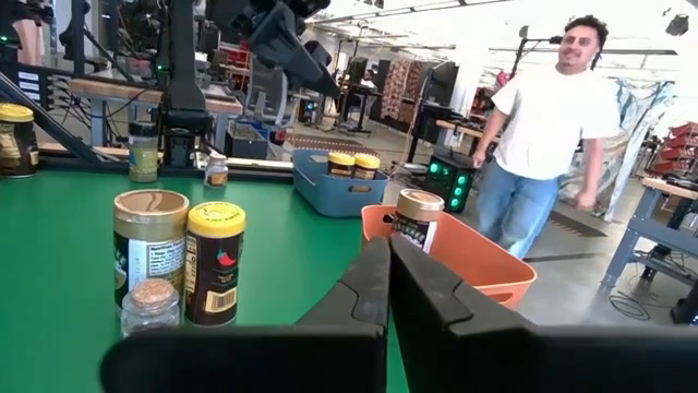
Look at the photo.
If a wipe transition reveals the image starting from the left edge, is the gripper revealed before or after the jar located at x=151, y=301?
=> after
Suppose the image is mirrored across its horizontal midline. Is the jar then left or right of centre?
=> left
